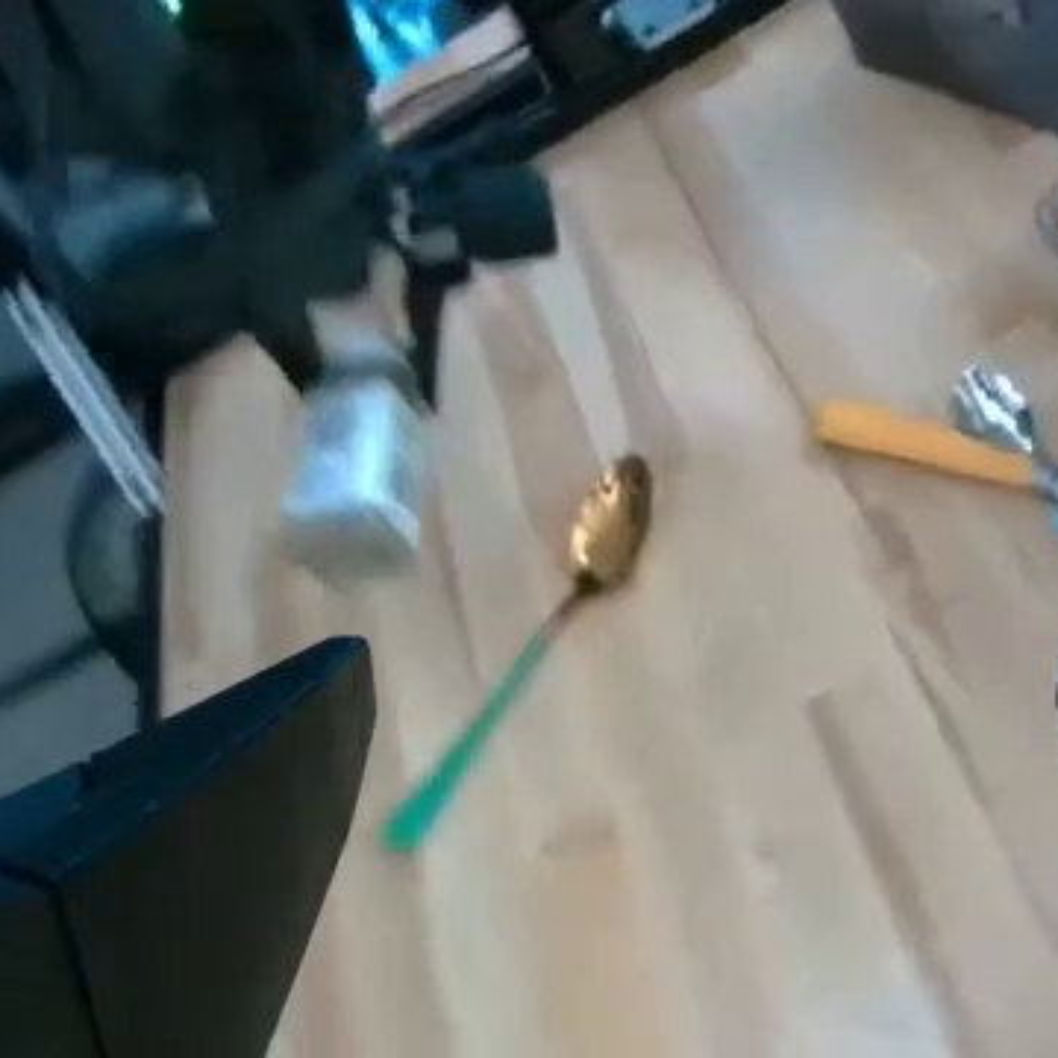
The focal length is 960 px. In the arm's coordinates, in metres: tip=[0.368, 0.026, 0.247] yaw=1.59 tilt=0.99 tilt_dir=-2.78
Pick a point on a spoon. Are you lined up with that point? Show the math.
Spoon: pixel (618, 504)
Spot straight below the gripper: (1044, 954)
Offset right in the picture ≈ -0.138 m
Offset up in the picture ≈ 0.187 m
Picture right, in the arm's axes = (cos(yaw), sin(yaw)) = (cos(1.59), sin(1.59)) = (-0.019, 1.000)
Picture up, in the arm's axes = (-sin(yaw), cos(yaw)) = (-1.000, -0.019)
Move = offset right · picture right + offset up · picture up = -0.138 · (-0.019, 1.000) + 0.187 · (-1.000, -0.019) = (-0.184, -0.142) m
Target = tip + move = (0.368, 0.026) + (-0.184, -0.142) = (0.184, -0.116) m
Distance to move = √((-0.184)² + (-0.142)²) = 0.232 m
Lined up (within 0.02 m)? 0.232 ≥ 0.02, so no
